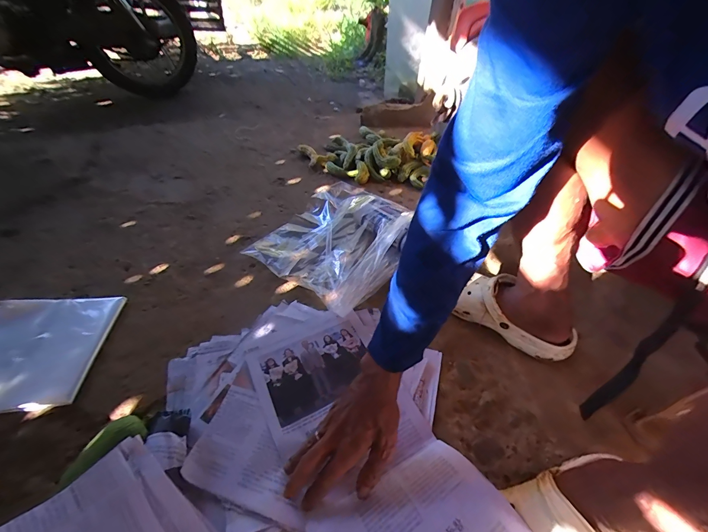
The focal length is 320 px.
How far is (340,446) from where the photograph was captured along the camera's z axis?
0.378 meters

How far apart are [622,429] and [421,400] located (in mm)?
276

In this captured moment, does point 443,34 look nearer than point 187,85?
Yes

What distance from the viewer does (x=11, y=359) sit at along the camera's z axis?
52.4 cm

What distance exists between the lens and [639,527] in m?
0.293

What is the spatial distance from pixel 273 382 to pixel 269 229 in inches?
16.18

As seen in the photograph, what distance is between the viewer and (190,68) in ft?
6.720

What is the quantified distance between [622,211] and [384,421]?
359 mm

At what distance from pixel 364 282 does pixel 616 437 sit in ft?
1.399

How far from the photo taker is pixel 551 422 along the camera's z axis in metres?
0.471

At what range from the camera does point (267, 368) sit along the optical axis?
51.5 cm

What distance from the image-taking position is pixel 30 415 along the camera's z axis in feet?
1.517

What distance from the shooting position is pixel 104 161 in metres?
1.062

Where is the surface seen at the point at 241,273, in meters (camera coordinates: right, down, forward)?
(-0.239, 0.015, 0.675)

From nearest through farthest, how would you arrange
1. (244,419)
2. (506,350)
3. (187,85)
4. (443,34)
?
(244,419), (506,350), (443,34), (187,85)

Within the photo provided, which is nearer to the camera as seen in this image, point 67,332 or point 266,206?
point 67,332

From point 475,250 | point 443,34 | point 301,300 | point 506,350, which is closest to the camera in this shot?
point 475,250

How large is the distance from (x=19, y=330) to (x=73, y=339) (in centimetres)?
10.4

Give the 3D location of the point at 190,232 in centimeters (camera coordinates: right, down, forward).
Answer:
(-40.1, -8.2, 77.8)

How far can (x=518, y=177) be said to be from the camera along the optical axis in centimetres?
29.7

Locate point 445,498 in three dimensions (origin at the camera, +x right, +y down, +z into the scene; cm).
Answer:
(10.1, 25.7, 35.2)

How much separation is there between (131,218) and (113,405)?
1.686 feet
